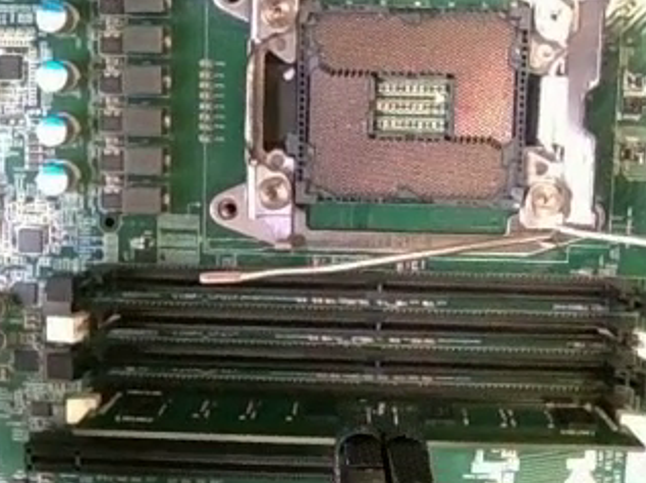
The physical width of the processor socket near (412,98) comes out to 56 mm.
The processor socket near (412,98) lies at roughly 208 mm from the camera.
